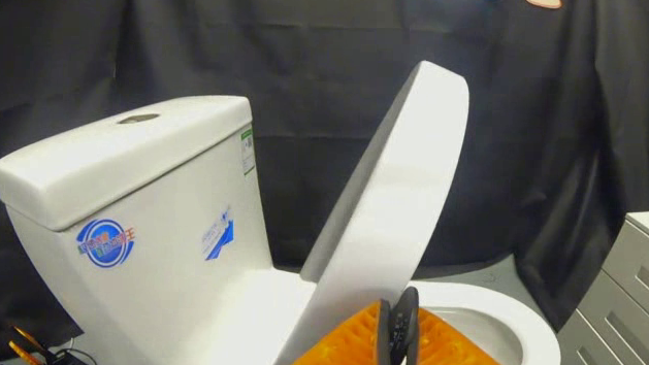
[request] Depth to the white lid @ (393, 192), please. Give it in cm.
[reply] ~13.2 centimetres
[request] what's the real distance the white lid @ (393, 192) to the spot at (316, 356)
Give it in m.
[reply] ~0.078 metres
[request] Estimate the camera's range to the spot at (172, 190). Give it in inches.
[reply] ~10.7 inches
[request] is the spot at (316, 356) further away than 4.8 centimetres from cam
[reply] Yes
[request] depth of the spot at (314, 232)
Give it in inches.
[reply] ~42.5 inches
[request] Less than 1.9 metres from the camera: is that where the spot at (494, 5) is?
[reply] Yes
